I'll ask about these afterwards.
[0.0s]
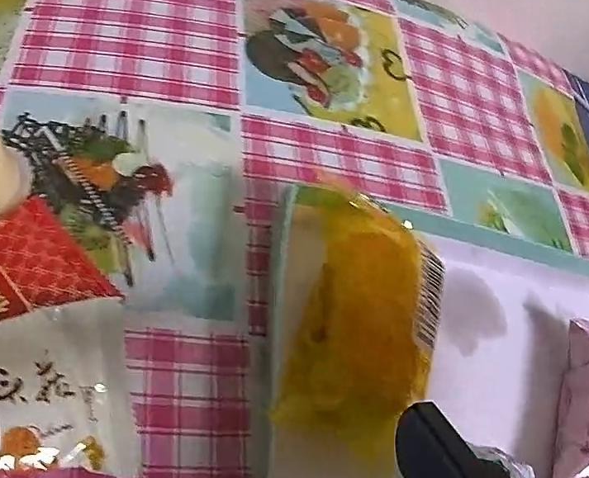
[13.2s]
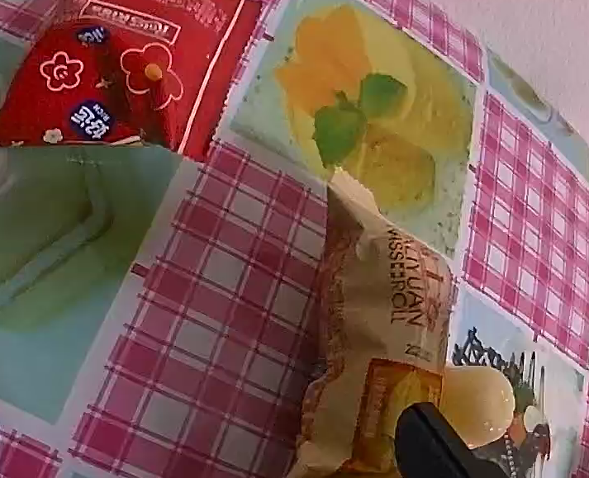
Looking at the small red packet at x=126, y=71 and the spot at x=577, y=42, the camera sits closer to the small red packet at x=126, y=71.
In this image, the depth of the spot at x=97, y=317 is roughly 13.9 centimeters.
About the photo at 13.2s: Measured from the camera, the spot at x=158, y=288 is 15.1 centimeters away.
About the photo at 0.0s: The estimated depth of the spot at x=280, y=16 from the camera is 30.5 centimeters.
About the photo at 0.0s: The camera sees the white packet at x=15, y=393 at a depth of 13.6 centimeters.
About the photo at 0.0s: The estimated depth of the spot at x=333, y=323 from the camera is 18.2 centimeters.
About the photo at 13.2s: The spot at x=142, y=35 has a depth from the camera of 12.0 centimeters.
